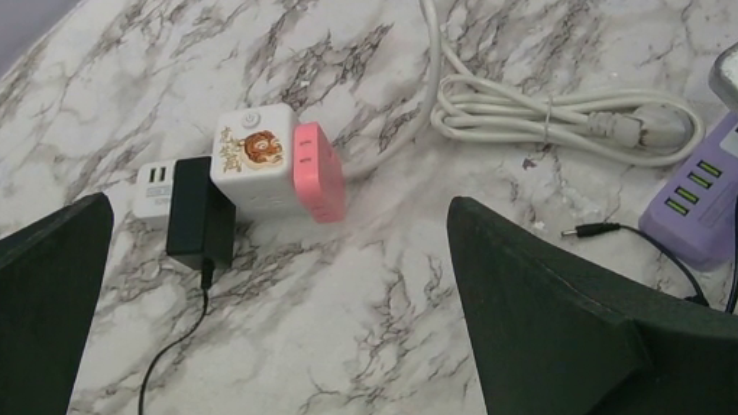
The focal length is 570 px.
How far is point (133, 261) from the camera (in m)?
0.48
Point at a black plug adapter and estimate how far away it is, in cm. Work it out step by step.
Pixel: (201, 223)
Endpoints: (198, 269), (205, 156)
Span in the image = √((205 - 198)² + (269 - 156)²) = 113 px
True span ≈ 7.9 cm
Depth = focal length × true span / span in the image = 570 × 7.9 / 113 = 39.8 cm
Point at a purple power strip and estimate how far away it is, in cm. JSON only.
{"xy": [690, 216], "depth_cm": 32.9}
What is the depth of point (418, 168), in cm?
43.0
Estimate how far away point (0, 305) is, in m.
0.10
